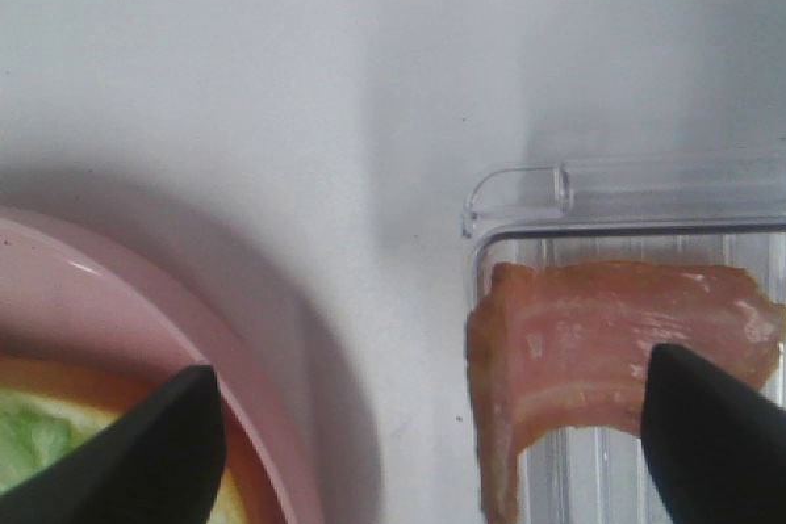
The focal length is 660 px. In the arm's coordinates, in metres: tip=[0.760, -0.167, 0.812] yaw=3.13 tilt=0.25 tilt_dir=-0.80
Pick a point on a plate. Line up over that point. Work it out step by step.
Plate: at (83, 298)
Going straight down, the gripper lands at: (458, 299)
Offset right in the picture ≈ -0.113 m
Offset up in the picture ≈ -0.004 m
Picture right, in the arm's axes = (cos(yaw), sin(yaw)) = (cos(3.13), sin(3.13)) = (-1.000, 0.012)
Picture up, in the arm's axes = (-sin(yaw), cos(yaw)) = (-0.012, -1.000)
Move = offset right × picture right + offset up × picture up = -0.113 × (-1.000, 0.012) + (-0.004) × (-0.012, -1.000) = (0.113, 0.003) m
Target = tip + move = (0.760, -0.167) + (0.113, 0.003) = (0.873, -0.164) m
Length of the move = √(0.113² + 0.003²) = 0.113 m
Lined up before the move (within 0.02 m)? 0.113 ≥ 0.02, so no
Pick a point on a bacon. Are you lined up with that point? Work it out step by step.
Bacon: at (561, 338)
Going straight down, the gripper lands at: (458, 299)
Offset right in the picture ≈ 0.028 m
Offset up in the picture ≈ -0.007 m
Picture right, in the arm's axes = (cos(yaw), sin(yaw)) = (cos(3.13), sin(3.13)) = (-1.000, 0.012)
Picture up, in the arm's axes = (-sin(yaw), cos(yaw)) = (-0.012, -1.000)
Move = offset right × picture right + offset up × picture up = 0.028 × (-1.000, 0.012) + (-0.007) × (-0.012, -1.000) = (-0.028, 0.007) m
Target = tip + move = (0.760, -0.167) + (-0.028, 0.007) = (0.732, -0.160) m
Length of the move = √((-0.028)² + 0.007²) = 0.029 m
Lined up (within 0.02 m)? 0.029 ≥ 0.02, so no
